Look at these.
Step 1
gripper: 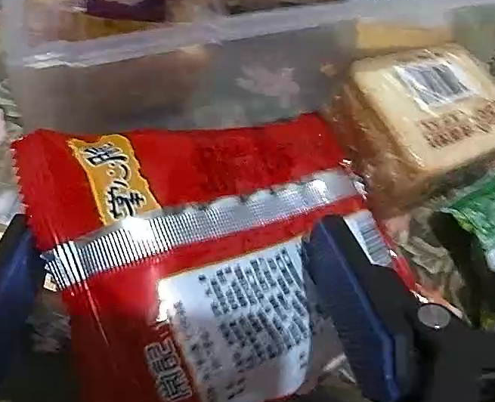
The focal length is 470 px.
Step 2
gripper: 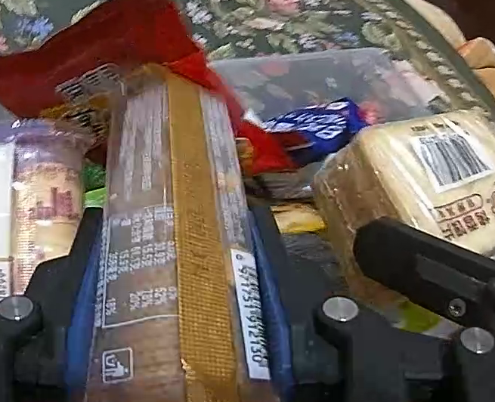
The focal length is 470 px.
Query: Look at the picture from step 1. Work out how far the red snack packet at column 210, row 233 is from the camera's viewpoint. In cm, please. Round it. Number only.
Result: 11
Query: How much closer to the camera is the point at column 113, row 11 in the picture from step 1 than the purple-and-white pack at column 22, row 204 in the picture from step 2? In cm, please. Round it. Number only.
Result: 3
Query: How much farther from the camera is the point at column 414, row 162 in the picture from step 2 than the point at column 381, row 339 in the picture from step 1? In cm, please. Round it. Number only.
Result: 6
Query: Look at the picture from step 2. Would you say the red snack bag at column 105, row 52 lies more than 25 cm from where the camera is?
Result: No.
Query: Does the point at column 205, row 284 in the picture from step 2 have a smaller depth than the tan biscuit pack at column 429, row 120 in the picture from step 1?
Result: Yes.
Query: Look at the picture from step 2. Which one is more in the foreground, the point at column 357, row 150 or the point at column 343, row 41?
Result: point at column 357, row 150
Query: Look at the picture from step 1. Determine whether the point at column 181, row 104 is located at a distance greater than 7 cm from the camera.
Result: Yes.
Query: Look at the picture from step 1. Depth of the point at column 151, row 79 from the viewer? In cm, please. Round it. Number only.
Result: 12
